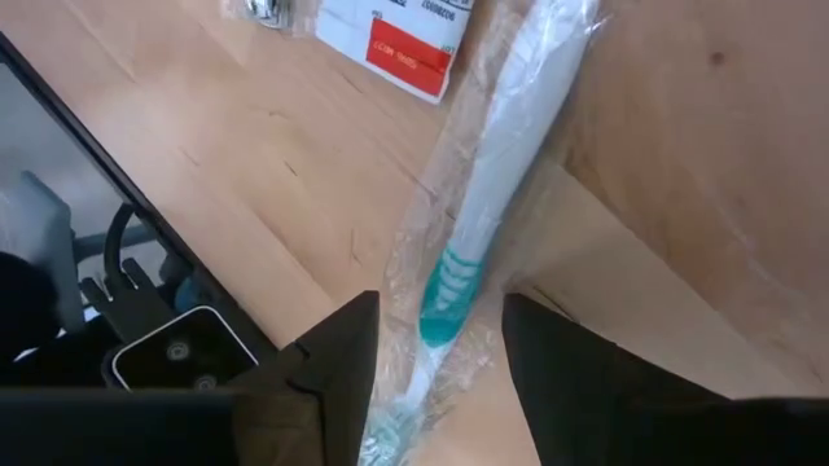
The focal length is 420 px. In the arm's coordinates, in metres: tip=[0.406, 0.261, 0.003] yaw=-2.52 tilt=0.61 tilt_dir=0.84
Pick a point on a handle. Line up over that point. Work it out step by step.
Handle: pixel (482, 246)
Going straight down, the gripper lands at: (451, 307)
Gap right in the image: about 0.007 m
Gap up in the image: about 0.021 m
Image right, in the arm's axes = (cos(yaw), sin(yaw)) = (cos(-2.52), sin(-2.52)) = (-0.813, -0.582)
Image up, in the arm's axes = (-sin(yaw), cos(yaw)) = (0.582, -0.813)
Move = gap right * image right + gap up * image up = 0.007 * (-0.813, -0.582) + 0.021 * (0.582, -0.813) = (0.007, -0.021) m
Goal = tip + move = (0.406, 0.261) + (0.007, -0.021) = (0.413, 0.240) m
Length of the move = sqrt(0.007^2 + (-0.021)^2) = 0.022 m
Lined up already (within 0.02 m)? 0.022 >= 0.02, so no
